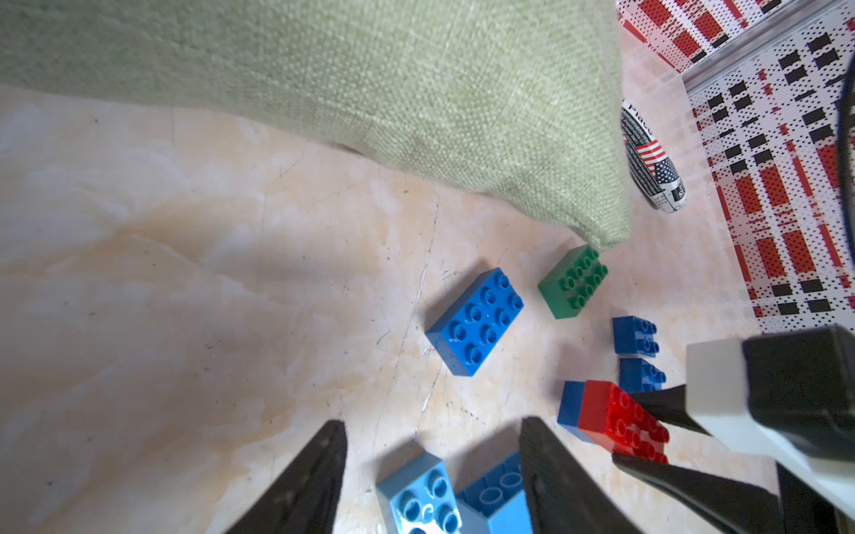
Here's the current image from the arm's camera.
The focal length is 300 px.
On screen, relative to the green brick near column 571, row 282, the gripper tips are lower.
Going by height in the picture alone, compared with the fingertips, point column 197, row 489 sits lower.
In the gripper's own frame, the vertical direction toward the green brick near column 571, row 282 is down.
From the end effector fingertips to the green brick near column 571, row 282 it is 18.3 cm.
